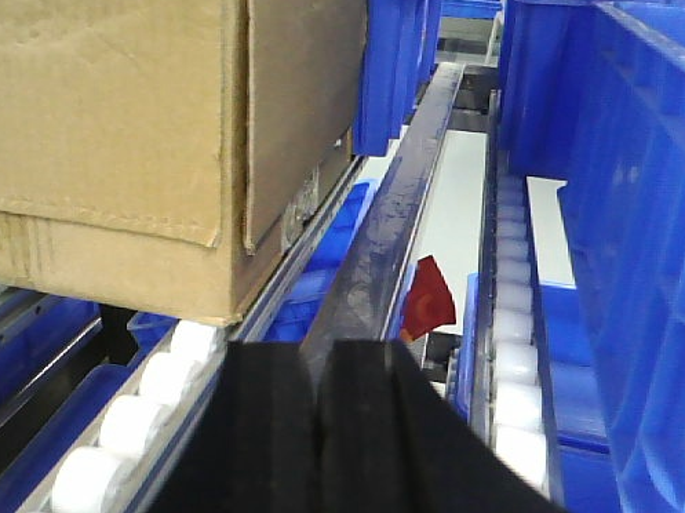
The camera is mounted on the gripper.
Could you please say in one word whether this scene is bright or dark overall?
Bright

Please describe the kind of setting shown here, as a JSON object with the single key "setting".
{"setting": "storage rack with roller tracks"}

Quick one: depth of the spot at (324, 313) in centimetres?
37.4

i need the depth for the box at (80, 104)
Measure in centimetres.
32.1

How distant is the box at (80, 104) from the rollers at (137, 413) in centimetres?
14.9

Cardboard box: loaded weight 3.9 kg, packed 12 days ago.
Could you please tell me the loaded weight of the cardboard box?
3.9 kg

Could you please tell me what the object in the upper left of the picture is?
A cardboard box

